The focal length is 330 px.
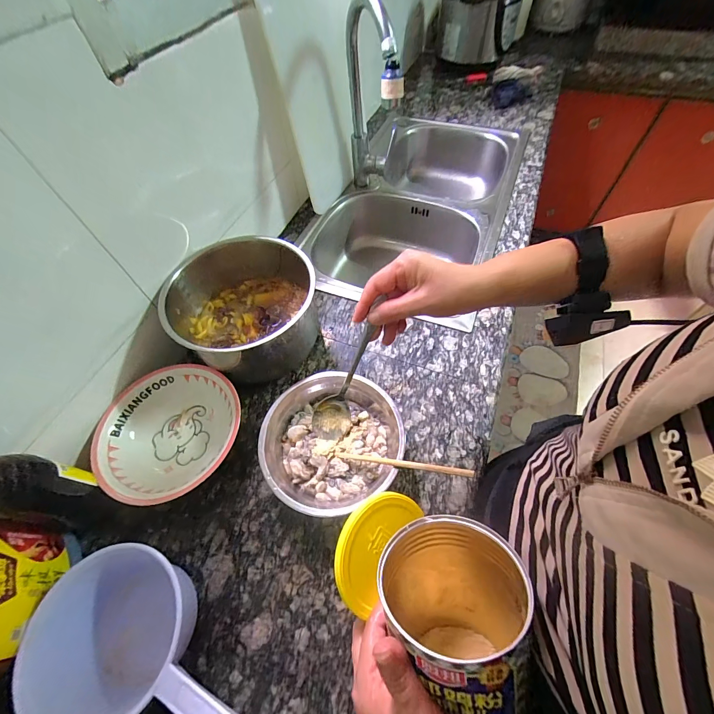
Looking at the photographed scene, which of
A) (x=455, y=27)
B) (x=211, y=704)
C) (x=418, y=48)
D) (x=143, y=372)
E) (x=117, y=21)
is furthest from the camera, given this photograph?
(x=418, y=48)

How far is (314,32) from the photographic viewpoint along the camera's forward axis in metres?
0.77

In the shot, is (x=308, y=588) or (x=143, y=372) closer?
(x=308, y=588)

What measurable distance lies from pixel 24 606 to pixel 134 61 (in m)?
0.61

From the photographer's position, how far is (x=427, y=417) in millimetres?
516

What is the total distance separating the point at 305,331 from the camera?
0.59 metres

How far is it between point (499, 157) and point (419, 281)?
86.5 cm

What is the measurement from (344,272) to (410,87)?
69.4 centimetres

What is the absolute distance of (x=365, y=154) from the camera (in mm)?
769

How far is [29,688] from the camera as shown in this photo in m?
0.30

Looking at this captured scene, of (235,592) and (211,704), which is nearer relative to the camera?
(211,704)

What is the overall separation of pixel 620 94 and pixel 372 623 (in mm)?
1648

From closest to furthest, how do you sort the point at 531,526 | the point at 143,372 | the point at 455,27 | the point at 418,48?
1. the point at 531,526
2. the point at 143,372
3. the point at 455,27
4. the point at 418,48

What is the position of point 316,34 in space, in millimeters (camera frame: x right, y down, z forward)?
(-95, -763, 779)

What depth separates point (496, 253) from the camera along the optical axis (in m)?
0.70

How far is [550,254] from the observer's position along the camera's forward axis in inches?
11.99

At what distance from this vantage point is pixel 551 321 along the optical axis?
1.069 ft

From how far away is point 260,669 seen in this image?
37.0cm

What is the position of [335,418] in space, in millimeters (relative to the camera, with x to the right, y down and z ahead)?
(-24, 70, 373)

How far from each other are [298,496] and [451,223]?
2.345 ft

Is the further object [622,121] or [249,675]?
[622,121]

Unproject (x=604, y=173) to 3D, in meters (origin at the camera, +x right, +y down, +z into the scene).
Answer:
(1.039, -0.770, 1.382)

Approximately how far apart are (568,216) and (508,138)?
2.729ft
